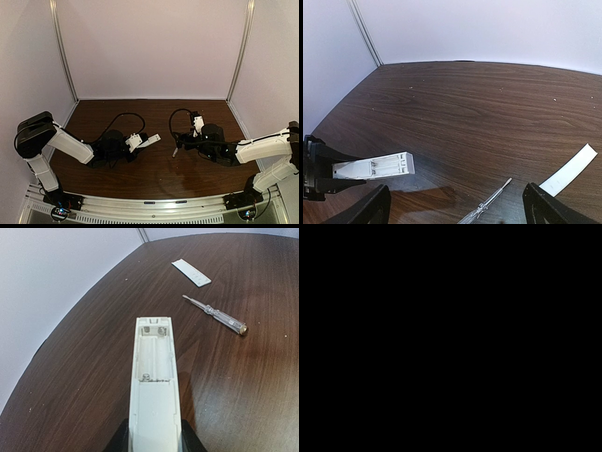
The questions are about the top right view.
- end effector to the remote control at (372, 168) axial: 81 millimetres
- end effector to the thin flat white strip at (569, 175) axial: 76 millimetres
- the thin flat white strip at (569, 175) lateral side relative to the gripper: right
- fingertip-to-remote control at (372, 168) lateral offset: left: 117 millimetres
